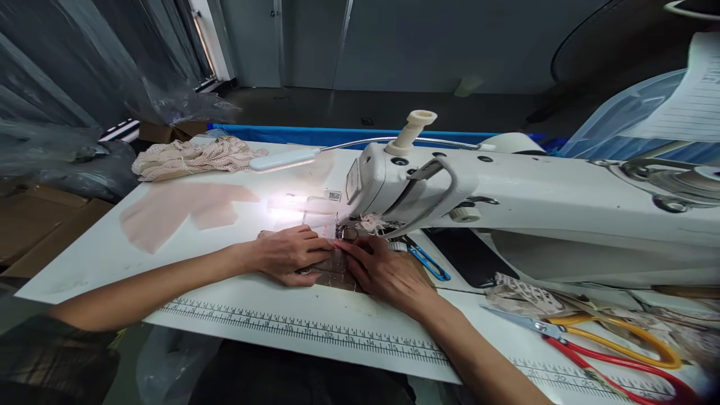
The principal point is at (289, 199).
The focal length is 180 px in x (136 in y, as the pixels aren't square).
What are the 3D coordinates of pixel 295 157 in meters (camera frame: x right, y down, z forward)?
(0.007, -0.067, 0.212)

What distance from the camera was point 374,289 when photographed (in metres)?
0.232

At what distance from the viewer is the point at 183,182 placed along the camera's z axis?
409mm

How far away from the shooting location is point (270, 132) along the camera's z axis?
24.11 inches

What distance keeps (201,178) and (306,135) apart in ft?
1.254

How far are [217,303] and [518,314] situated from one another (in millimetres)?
411

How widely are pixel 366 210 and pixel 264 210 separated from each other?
0.230 meters

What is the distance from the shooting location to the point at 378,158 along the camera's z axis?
0.140 metres

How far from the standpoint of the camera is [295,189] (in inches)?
15.48

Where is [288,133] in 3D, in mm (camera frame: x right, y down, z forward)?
(-8, -295, 600)

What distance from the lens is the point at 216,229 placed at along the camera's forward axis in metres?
0.324

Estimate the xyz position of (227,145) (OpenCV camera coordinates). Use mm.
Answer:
(-140, -160, 393)

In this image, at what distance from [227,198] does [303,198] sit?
0.534 ft

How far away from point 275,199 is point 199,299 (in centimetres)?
24.7

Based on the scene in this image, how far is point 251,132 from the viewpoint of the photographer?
0.616 metres

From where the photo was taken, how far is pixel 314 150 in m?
0.215

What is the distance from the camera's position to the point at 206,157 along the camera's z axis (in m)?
0.381

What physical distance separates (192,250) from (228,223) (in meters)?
0.083
